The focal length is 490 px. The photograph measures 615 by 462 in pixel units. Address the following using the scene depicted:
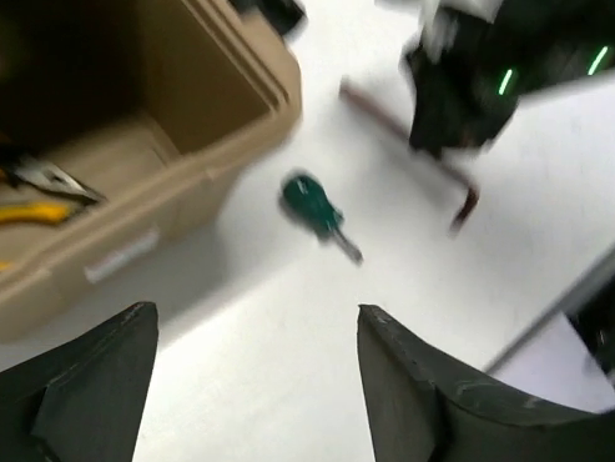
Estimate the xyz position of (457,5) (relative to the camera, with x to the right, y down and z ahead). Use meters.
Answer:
(0.093, -0.140, 0.320)

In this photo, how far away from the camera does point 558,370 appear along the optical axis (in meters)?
0.476

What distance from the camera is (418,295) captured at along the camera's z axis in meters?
0.459

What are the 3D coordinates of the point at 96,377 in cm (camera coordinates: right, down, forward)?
(-4.3, 3.0, 9.6)

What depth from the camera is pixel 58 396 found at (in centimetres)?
7.8

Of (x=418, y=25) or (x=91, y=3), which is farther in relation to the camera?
(x=418, y=25)

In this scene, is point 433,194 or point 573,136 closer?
point 433,194

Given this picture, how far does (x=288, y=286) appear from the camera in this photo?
0.422 meters

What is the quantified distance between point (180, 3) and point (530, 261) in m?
0.411

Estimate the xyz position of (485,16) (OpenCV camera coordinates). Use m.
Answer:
(0.110, -0.132, 0.318)

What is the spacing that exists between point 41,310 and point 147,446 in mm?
128

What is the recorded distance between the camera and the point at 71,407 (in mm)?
84

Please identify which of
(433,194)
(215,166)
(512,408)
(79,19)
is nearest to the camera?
(512,408)

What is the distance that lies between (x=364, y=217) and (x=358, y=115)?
111 mm

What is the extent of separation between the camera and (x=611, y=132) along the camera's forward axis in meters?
0.617

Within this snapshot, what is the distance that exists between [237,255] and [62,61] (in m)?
0.226

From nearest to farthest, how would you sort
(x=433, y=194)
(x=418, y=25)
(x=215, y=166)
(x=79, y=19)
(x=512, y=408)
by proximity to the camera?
(x=512, y=408)
(x=215, y=166)
(x=79, y=19)
(x=433, y=194)
(x=418, y=25)

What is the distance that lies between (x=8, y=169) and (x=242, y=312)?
0.215 meters

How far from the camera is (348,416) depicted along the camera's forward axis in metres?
0.400

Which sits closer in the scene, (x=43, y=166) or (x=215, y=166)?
(x=215, y=166)

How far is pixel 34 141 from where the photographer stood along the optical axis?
1.271ft

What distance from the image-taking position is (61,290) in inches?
11.29

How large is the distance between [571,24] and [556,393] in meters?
0.330
